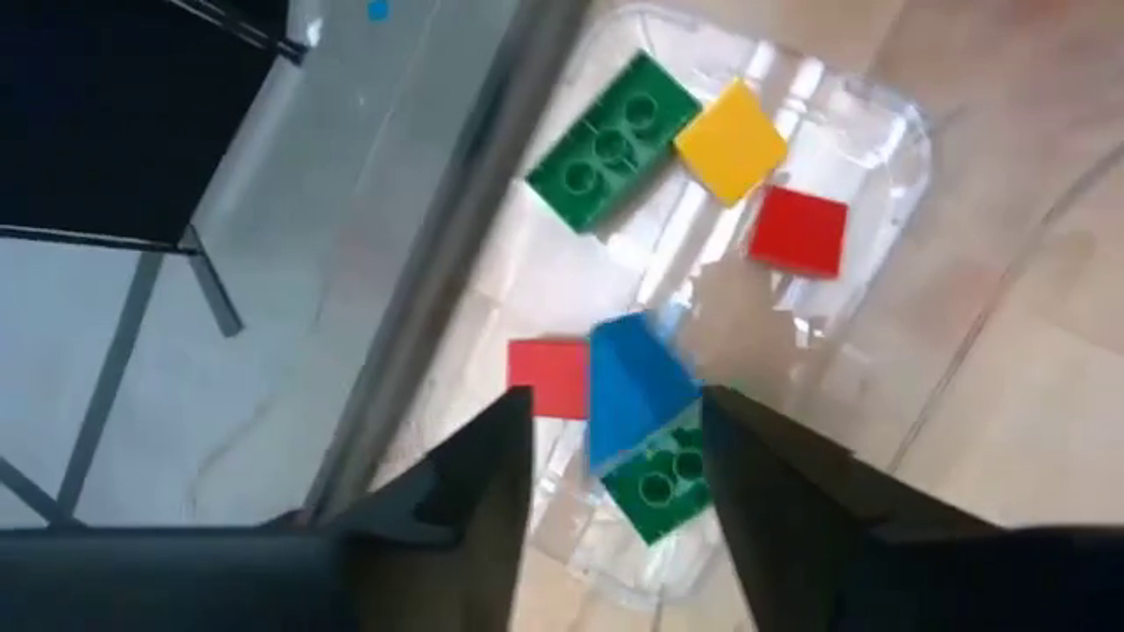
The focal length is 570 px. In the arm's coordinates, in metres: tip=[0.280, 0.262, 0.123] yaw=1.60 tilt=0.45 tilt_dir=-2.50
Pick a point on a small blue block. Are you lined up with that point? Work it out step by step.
Small blue block: at (627, 390)
Going straight down, the gripper lands at: (671, 379)
Gap right in the image: about -0.015 m
Gap up in the image: about -0.005 m
Image right, in the arm's axes = (cos(yaw), sin(yaw)) = (cos(1.60), sin(1.60)) = (-0.029, 1.000)
Image up, in the arm's axes = (-sin(yaw), cos(yaw)) = (-1.000, -0.029)
Move = gap right * image right + gap up * image up = -0.015 * (-0.029, 1.000) + (-0.005) * (-1.000, -0.029) = (0.005, -0.015) m
Target = tip + move = (0.280, 0.262) + (0.005, -0.015) = (0.285, 0.247) m
Distance to move = sqrt(0.005^2 + (-0.015)^2) = 0.016 m
Lined up (within 0.02 m)? 0.016 < 0.02, so yes
